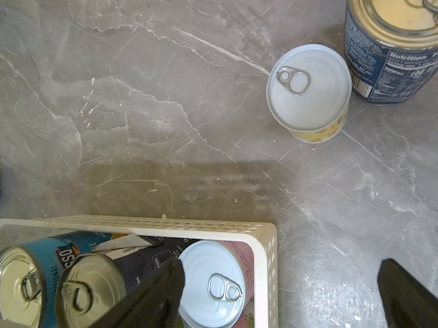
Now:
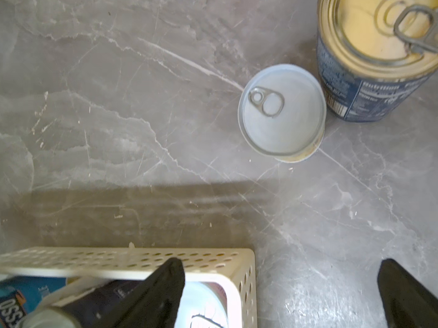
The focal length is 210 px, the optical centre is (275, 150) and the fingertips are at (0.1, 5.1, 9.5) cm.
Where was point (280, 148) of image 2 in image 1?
[305, 124]
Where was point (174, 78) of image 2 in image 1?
[205, 64]
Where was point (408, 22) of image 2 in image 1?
out of view
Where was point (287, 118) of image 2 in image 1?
[313, 96]
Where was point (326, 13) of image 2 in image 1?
out of view
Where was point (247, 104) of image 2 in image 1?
[275, 82]
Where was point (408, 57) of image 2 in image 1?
[437, 26]
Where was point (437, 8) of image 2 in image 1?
out of view
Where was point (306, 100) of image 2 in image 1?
[331, 78]
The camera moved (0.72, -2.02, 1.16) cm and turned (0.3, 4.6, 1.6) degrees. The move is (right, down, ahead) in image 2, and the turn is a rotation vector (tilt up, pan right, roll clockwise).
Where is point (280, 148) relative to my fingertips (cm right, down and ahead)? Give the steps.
In image 1: (305, 124)
Lens distortion: small
Corrected for the turn = (305, 124) rotated by (-0.3, -4.6, -1.6) degrees = (287, 125)
Shift in y = 125 - 148 = -23 px
Pixels from centre = 125 - 150 = -25 px
Depth = (focal length × move down - pixels from centre × move ahead) / shift = (210 × (-2.02) - (-25) × 1.16) / (-23) = (-424.2 - (-29)) / (-23) = -395.2 / (-23) = 17.2 cm
Right of the camera = (x - centre x) × depth / focal length = (280 - 275) × 17.2 / 210 = 0.4 cm
Down from the camera = (y - centre y) × depth / focal length = (148 - 150) × 17.2 / 210 = -0.2 cm
From the fingertips = (right, down, depth) - fingertips = (0.4, -0.2, 17.2) - (0.1, 5.1, 9.5) = (0.3, -5.3, 7.7) cm
Between the fingers? no
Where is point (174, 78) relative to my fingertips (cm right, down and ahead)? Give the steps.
In image 1: (205, 64)
Lens distortion: small, but non-square pixels can throw off triangulation
Depth by eye ≈ 27.3 cm
Right of the camera ≈ -13.3 cm
Down from the camera ≈ -8.9 cm
From the fingertips = (right, down, depth) - fingertips = (-13.3, -8.9, 27.3) - (0.1, 5.1, 9.5) = (-13.4, -14.0, 17.8) cm
Between the fingers? no
